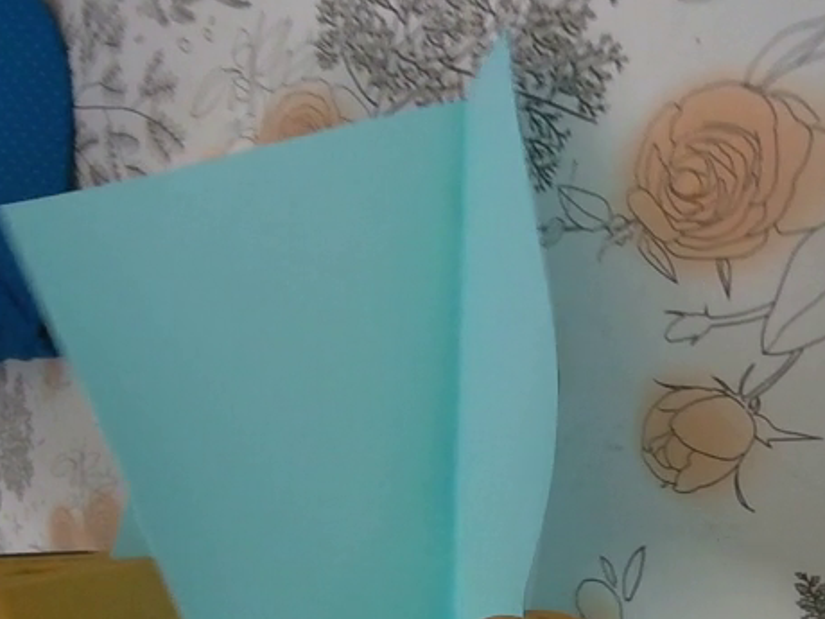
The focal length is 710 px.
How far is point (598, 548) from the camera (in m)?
0.122
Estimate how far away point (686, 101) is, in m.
0.107
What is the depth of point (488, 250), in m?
0.125
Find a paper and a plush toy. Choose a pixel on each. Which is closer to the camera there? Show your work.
Paper: at (293, 348), depth ≈ 12.6 cm
Plush toy: at (6, 61), depth ≈ 24.9 cm
Compare the depths: 12.6 < 24.9
Answer: paper
